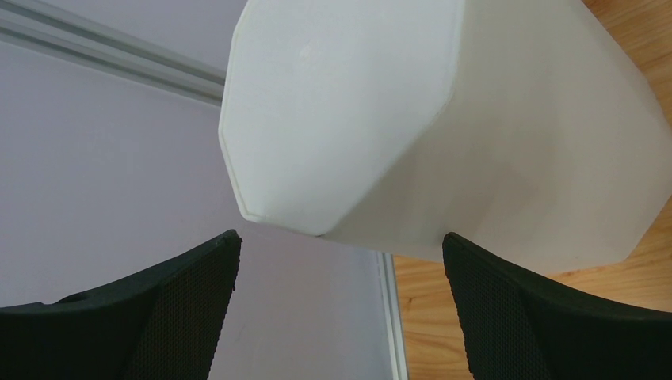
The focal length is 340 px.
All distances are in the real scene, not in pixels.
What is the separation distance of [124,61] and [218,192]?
0.508 ft

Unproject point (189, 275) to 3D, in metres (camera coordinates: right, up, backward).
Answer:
(-0.045, -0.024, -0.099)

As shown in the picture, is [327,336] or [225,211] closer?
[225,211]

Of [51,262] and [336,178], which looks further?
[51,262]

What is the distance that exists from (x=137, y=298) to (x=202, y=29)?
0.32 metres

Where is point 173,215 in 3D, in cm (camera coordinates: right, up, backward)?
(-16.5, -2.2, -33.5)

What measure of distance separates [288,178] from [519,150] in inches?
3.50

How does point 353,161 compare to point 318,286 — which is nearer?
point 353,161

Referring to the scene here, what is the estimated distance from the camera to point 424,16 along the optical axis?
10.6 cm

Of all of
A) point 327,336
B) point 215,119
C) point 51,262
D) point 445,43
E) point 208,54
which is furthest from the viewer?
point 327,336

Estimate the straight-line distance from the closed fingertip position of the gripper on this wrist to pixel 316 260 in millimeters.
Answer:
301

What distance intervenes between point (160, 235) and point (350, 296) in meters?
0.25

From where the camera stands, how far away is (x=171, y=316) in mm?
89

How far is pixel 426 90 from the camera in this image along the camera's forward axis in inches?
4.03

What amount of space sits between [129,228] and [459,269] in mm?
296

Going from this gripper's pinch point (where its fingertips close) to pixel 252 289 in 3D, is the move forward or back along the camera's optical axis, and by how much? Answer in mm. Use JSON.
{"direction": "forward", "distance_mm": 222}

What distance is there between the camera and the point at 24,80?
0.28 metres

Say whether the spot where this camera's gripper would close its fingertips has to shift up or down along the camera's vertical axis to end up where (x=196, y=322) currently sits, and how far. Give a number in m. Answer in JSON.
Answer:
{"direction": "down", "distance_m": 0.021}

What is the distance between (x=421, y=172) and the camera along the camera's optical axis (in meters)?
0.11

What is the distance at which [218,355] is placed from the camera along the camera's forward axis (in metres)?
0.33

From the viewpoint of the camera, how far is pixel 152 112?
0.34m

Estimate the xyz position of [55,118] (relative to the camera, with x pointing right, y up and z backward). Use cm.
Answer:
(-24.4, 6.4, -28.9)

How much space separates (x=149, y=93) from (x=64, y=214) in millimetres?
142

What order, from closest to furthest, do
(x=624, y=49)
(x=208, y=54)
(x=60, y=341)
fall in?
(x=60, y=341) < (x=624, y=49) < (x=208, y=54)

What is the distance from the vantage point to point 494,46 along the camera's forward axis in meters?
0.11

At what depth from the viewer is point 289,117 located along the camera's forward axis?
0.13 metres

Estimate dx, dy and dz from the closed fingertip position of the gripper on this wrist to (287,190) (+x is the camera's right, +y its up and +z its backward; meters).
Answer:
(-0.020, 0.020, 0.020)
